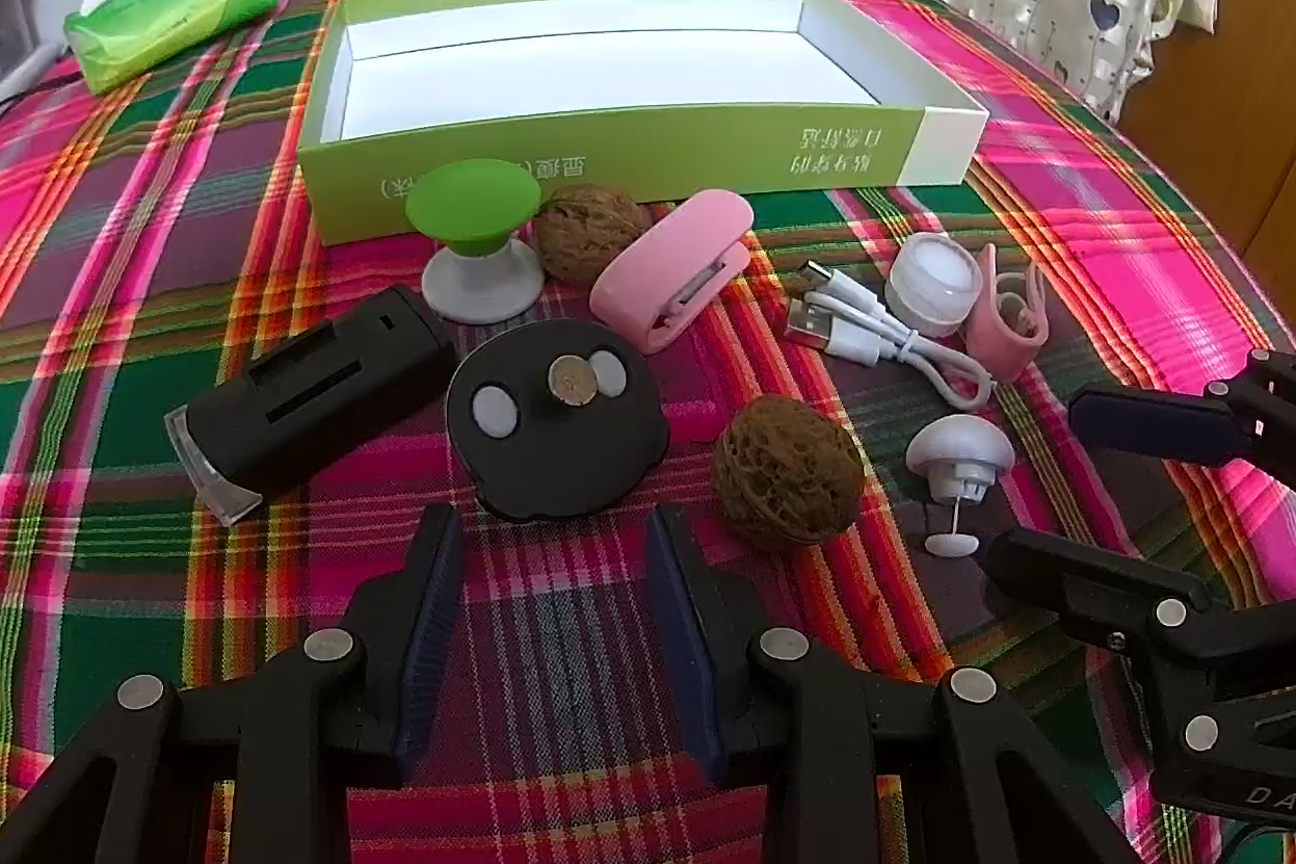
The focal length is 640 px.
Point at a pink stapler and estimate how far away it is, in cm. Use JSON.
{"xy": [654, 289], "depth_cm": 14.5}
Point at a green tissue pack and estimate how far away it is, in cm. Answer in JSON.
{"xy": [157, 17], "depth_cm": 29.2}
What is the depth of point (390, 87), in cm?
25.2
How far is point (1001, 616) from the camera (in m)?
0.109
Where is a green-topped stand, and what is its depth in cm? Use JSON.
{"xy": [469, 205], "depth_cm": 15.0}
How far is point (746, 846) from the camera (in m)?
0.085
